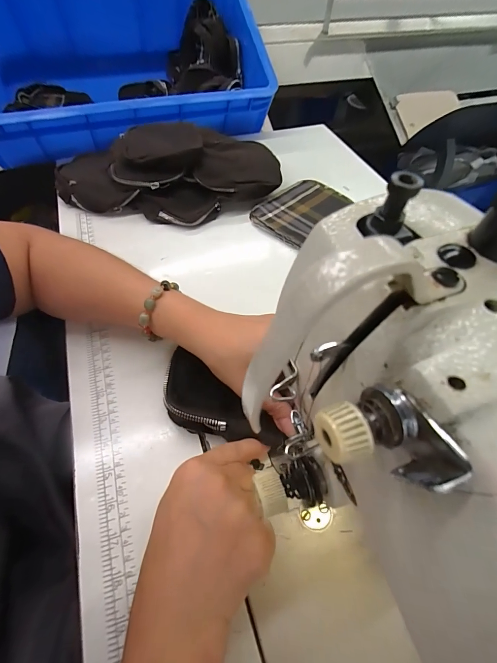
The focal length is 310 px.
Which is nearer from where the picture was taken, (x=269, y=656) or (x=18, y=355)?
(x=269, y=656)

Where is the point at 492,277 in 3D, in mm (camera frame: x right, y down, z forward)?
(74, -16, 101)

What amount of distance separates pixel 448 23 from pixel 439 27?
29 millimetres

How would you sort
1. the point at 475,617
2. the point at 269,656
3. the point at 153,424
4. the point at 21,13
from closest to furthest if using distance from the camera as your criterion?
the point at 475,617 → the point at 269,656 → the point at 153,424 → the point at 21,13

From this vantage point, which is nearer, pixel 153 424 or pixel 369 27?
pixel 153 424

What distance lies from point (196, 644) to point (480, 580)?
157mm

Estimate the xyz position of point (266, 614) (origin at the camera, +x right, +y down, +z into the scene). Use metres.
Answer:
(0.011, 0.199, 0.215)

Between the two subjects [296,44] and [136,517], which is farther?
[296,44]

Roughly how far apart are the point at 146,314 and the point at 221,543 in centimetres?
19.0

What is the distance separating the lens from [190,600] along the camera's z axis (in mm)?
167

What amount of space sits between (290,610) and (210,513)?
10.7 centimetres

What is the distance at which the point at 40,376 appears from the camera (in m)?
0.715

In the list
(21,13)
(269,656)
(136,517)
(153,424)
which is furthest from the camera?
(21,13)

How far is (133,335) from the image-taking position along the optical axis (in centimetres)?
34.1

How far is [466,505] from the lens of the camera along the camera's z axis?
7.8 cm

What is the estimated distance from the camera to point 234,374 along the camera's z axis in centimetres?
27.0

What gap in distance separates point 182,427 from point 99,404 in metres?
0.085

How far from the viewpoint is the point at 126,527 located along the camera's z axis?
23.8cm

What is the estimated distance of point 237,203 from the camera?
18.74 inches

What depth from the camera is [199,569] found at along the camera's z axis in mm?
173

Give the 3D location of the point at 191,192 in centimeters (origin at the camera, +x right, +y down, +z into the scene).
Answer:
(-9.0, -20.6, 46.0)

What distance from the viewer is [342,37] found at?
94.0cm

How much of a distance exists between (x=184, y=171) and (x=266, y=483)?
17.67 inches
